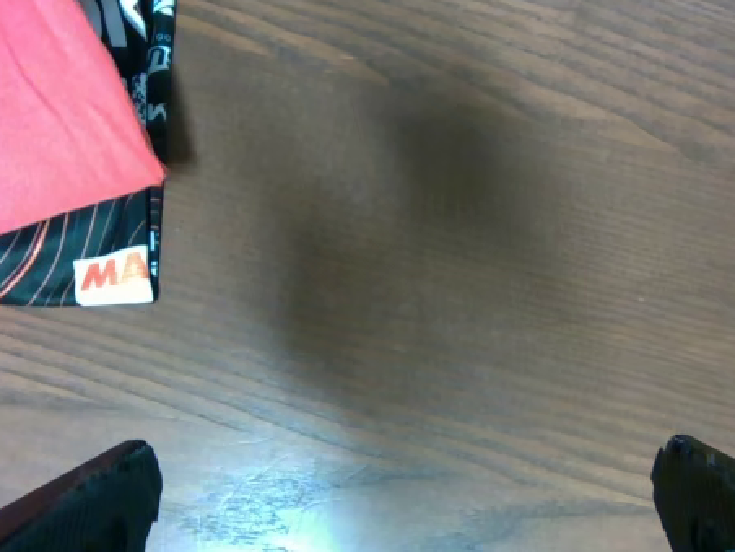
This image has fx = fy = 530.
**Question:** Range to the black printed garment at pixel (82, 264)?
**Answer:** 0.240 m.

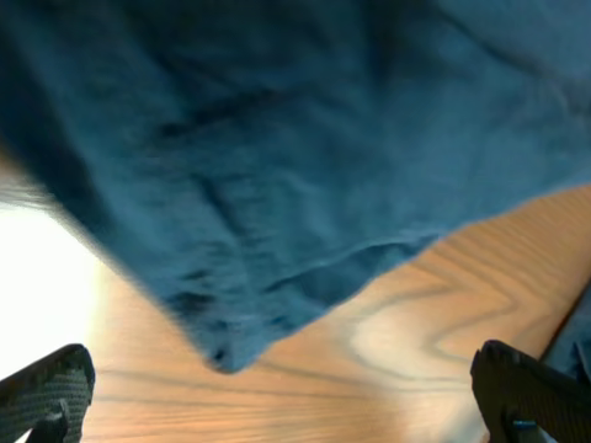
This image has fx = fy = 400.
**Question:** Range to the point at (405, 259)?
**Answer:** 0.222 m.

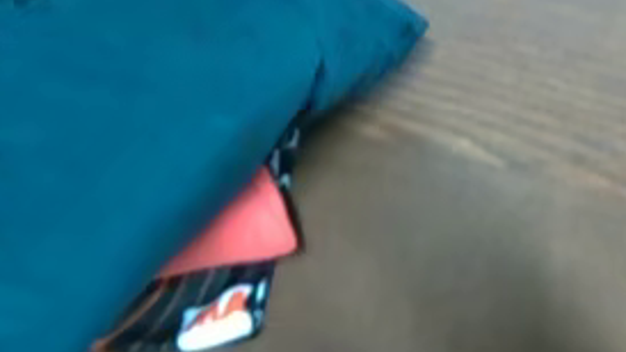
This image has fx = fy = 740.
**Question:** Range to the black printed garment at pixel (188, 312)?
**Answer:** 0.328 m.

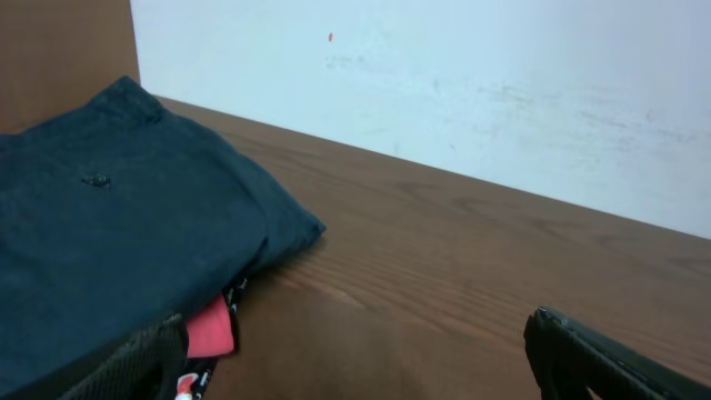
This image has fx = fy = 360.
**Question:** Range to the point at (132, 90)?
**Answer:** 0.346 m.

